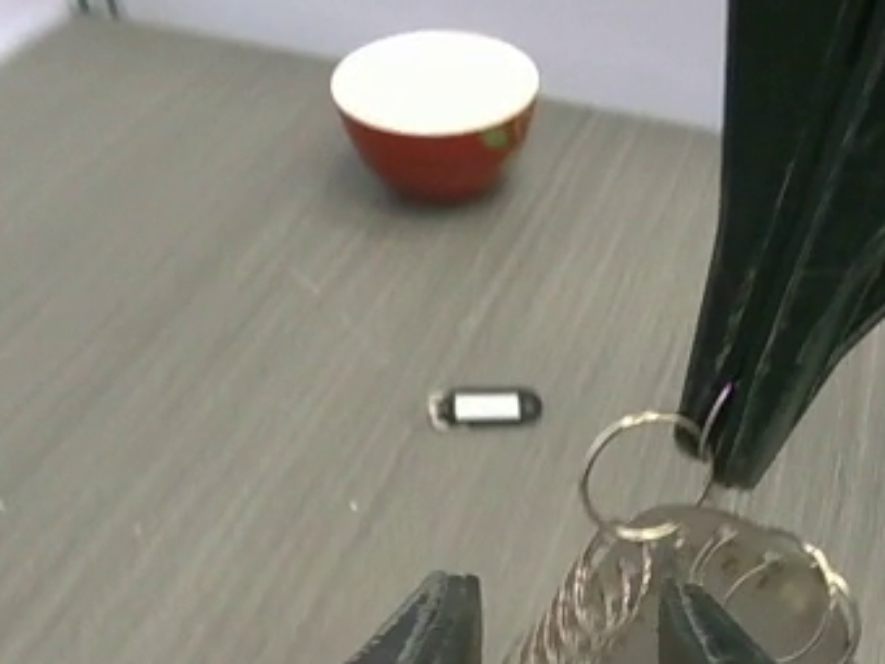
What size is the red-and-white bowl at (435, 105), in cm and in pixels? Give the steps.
Real size ≈ 10.3 cm
Opposite edges: (342, 117), (532, 117)
Size in the image = 532 − 342 = 190 px
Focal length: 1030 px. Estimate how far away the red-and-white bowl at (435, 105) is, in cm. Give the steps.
Depth = focal length × real size / size in the image = 1030 × 10.3 / 190 = 55.8 cm
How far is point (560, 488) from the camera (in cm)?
45.7
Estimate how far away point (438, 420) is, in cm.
48.1
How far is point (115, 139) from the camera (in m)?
0.640
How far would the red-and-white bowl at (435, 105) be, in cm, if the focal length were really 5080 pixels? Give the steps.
Depth = focal length × real size / size in the image = 5080 × 10.3 / 190 = 275.4 cm
